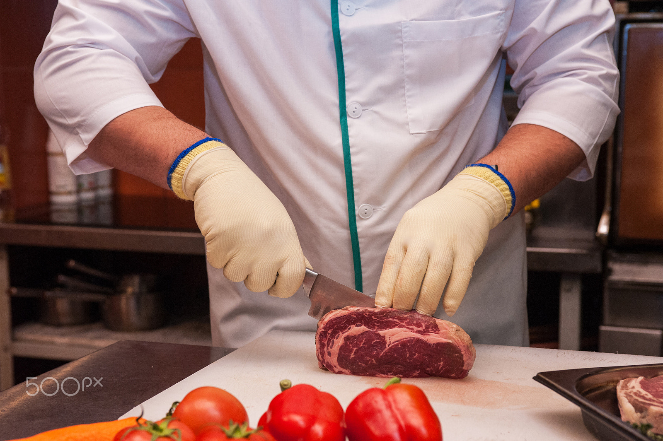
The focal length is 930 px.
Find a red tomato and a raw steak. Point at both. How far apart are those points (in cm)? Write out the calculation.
Red tomato: at (233, 434), depth: about 79.9 cm
Raw steak: at (393, 344), depth: about 113.6 cm
Offset in the image plane: about 16.2 cm
Depth offset = 113.6 - 79.9 = 33.7 cm
Distance = sqrt(offset in the image plane^2 + depth offset^2) = sqrt(16.2^2 + 33.7^2) = 37.4 cm
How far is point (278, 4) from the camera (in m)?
1.210
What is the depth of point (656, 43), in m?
1.646
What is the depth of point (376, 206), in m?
1.239
